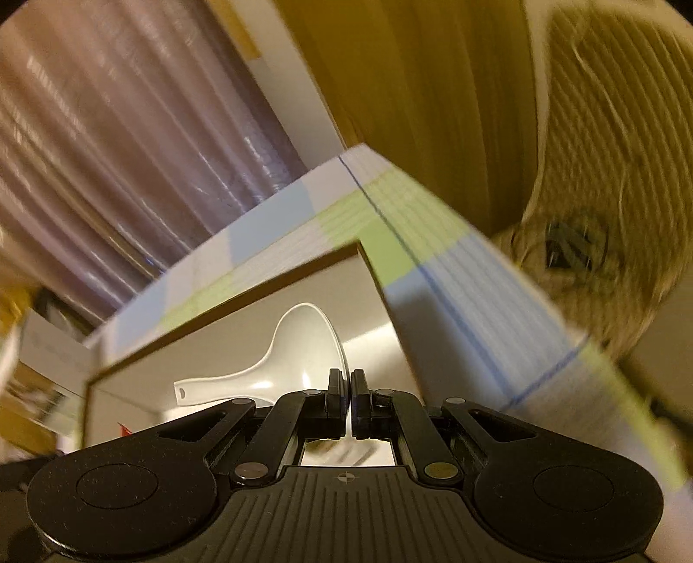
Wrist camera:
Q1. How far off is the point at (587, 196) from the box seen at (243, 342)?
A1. Roughly 70.3 centimeters.

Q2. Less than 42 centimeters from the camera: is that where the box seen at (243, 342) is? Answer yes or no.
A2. Yes.

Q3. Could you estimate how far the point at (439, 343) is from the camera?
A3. Roughly 28.6 centimeters.

